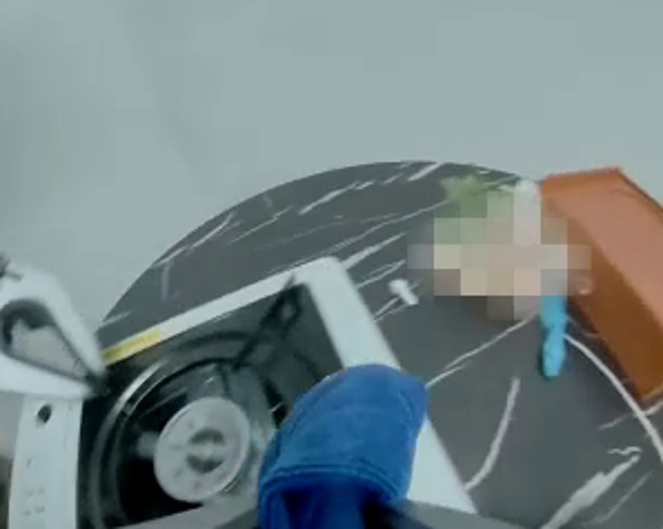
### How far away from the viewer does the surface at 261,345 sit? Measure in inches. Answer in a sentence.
Seen from the camera, the surface at 261,345 lies at a depth of 9.4 in.

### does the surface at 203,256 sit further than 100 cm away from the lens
no

